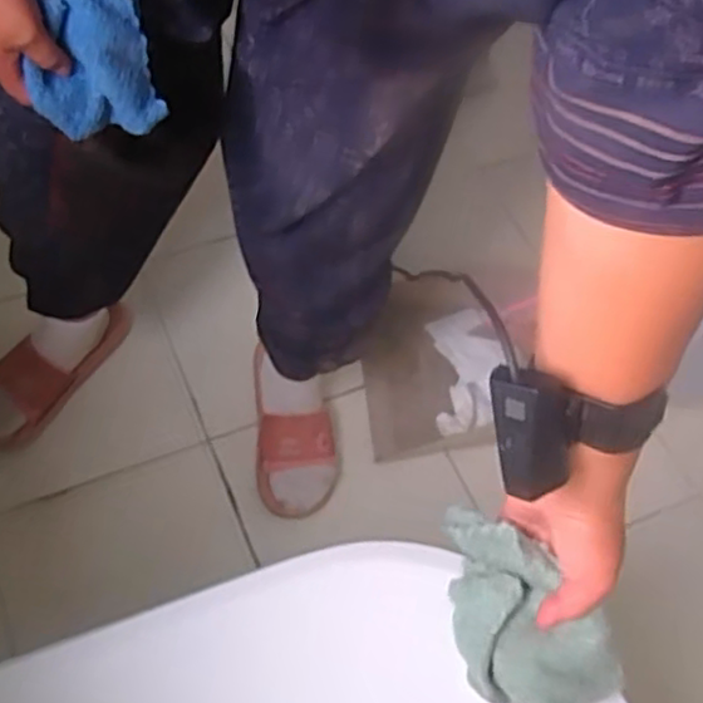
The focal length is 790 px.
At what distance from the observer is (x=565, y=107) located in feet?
1.09

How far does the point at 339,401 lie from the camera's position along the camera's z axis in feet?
3.67

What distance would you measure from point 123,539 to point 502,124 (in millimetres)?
879

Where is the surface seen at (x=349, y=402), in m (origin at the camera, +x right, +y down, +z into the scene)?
(-0.008, 0.069, 1.122)

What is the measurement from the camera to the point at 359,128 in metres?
0.61

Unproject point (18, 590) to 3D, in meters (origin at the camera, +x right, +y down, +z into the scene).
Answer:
(-0.401, 0.286, 0.919)

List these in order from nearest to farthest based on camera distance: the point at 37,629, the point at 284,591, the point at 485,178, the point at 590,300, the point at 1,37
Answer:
the point at 590,300 → the point at 1,37 → the point at 284,591 → the point at 37,629 → the point at 485,178

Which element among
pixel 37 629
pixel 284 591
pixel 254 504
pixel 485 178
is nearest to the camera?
pixel 284 591

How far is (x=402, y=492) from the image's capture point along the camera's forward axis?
1073mm

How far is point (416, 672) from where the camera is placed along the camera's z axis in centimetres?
58.9

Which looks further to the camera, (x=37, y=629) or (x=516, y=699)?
(x=37, y=629)

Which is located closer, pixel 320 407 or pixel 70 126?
pixel 70 126

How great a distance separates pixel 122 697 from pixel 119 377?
641mm

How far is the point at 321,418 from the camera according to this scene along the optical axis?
3.475ft

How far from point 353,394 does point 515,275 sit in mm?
347

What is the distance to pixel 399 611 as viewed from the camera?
0.60 m

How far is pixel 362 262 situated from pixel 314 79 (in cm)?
21.7

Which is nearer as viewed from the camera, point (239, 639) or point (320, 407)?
point (239, 639)

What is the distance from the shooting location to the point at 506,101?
4.342 ft

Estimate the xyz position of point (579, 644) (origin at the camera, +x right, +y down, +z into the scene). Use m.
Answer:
(0.137, 0.180, 0.525)

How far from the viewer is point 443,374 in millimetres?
1185

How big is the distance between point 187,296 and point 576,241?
0.86 meters

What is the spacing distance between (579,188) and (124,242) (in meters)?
0.59
